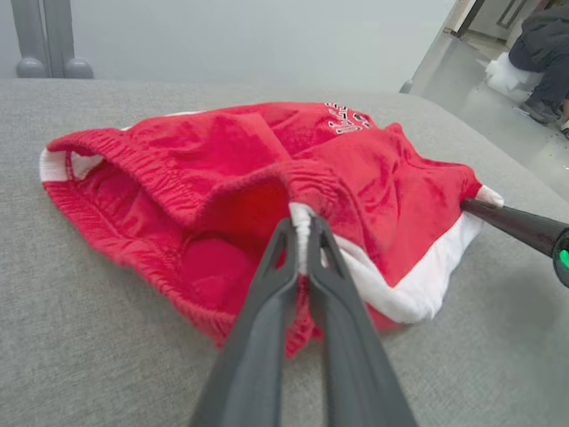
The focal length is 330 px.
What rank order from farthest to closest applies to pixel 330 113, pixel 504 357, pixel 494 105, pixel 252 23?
1. pixel 494 105
2. pixel 252 23
3. pixel 330 113
4. pixel 504 357

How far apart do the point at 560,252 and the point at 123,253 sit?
0.889 ft

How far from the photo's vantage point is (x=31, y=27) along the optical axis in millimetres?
477

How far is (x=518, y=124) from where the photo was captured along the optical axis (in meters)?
2.174

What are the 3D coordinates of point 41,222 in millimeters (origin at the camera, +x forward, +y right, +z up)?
(172, -127, -5)

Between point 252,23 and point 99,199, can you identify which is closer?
point 99,199

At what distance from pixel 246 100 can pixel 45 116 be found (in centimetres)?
18.2

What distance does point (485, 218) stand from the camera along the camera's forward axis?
26.9cm

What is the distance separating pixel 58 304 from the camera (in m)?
0.147

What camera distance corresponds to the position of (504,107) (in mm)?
2370

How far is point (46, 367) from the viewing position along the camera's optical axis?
5.14 inches

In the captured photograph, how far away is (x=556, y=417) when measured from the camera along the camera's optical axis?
0.197m

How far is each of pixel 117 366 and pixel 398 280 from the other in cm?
15.8

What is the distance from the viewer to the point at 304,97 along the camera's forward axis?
1.348 ft

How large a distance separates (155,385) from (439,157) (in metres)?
0.383

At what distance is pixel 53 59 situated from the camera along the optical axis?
0.522 metres

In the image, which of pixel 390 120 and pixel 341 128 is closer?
pixel 341 128

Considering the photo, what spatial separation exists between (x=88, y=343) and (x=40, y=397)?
0.080 feet

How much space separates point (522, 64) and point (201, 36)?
2.631 meters

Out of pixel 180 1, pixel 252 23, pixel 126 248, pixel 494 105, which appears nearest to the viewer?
pixel 126 248

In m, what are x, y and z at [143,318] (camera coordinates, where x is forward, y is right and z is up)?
(0.155, -0.066, -0.049)

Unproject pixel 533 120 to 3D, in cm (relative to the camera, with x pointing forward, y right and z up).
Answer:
(237.4, 187.6, 69.8)
